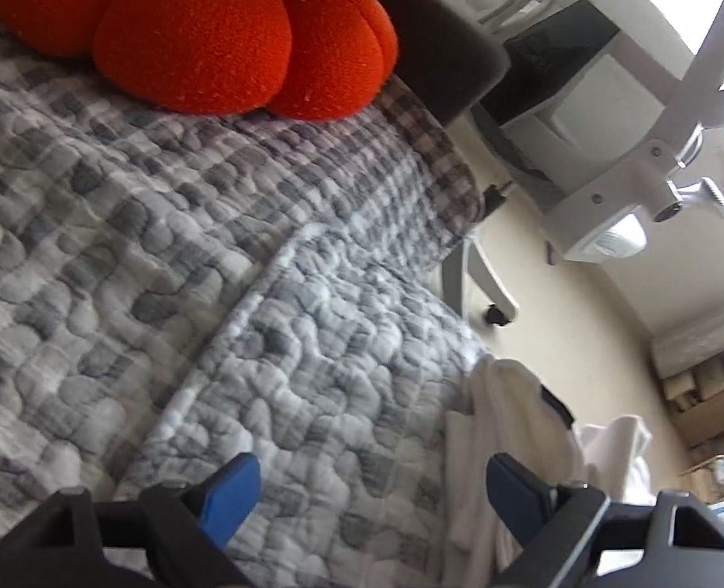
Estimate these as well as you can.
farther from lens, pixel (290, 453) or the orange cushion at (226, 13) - The orange cushion at (226, 13).
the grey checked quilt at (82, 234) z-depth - 0.18m.
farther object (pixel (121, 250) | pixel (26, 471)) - Pixel (121, 250).
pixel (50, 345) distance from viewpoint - 0.15m.
